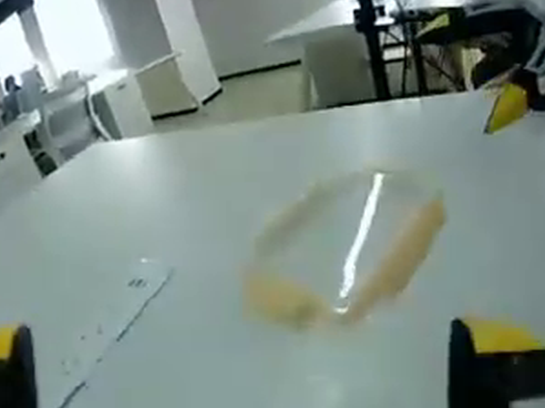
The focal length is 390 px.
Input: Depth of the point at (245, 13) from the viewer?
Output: Approx. 479.1 cm
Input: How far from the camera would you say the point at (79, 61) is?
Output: Approx. 550.1 cm
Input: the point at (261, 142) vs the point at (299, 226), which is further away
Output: The point at (261, 142)
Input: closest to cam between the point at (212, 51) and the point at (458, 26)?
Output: The point at (458, 26)
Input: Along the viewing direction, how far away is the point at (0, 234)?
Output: Approx. 63.0 cm
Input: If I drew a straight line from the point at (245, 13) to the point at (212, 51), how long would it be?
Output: Approx. 78.5 cm
